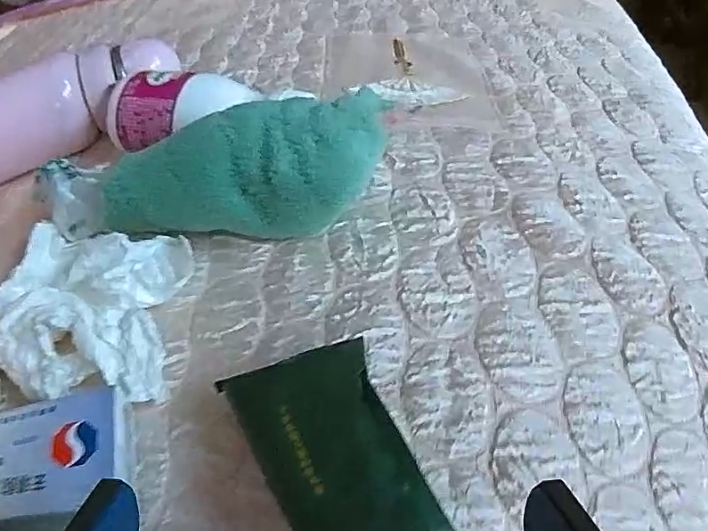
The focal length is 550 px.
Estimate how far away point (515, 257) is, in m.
0.219
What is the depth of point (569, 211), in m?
0.234
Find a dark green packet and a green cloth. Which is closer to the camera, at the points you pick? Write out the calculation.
Dark green packet: pixel (344, 466), depth ≈ 15.0 cm
Green cloth: pixel (248, 172), depth ≈ 21.0 cm
Depths: 15.0 < 21.0
Closer to the camera: dark green packet
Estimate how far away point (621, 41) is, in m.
0.344
